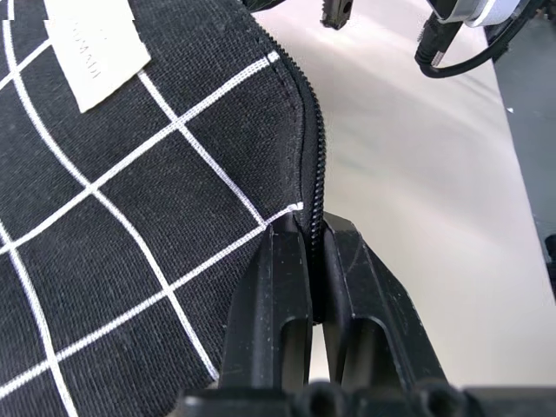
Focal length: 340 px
[INFO] closer: the spot at (75, 147) or the spot at (136, 396): the spot at (136, 396)
[INFO] distance camera to the white label at (92, 48): 11.9 centimetres
[INFO] the spot at (388, 305) camera range: 6.3 centimetres
